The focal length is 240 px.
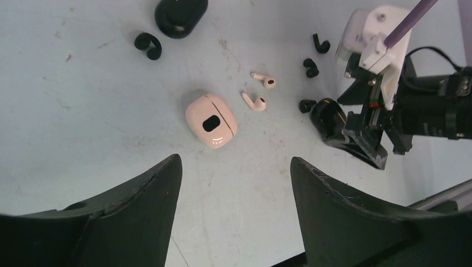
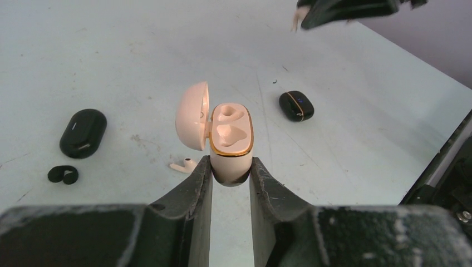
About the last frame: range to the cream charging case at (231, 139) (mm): 123
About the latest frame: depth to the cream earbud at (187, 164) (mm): 280
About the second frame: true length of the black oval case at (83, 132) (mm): 62
